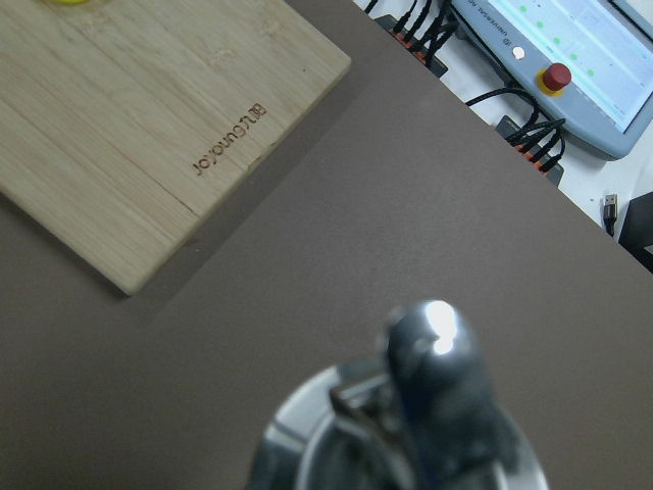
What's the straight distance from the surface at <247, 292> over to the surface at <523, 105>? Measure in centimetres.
Best guess: 41.5 cm.
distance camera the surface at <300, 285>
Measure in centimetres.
Close to 32.9 cm.
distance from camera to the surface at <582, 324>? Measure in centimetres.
Maybe 38.2 cm.
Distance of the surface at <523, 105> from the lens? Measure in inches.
The depth is 21.7 in.
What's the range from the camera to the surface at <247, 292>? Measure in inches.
Close to 12.5 in.
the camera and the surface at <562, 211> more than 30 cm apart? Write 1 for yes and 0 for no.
1
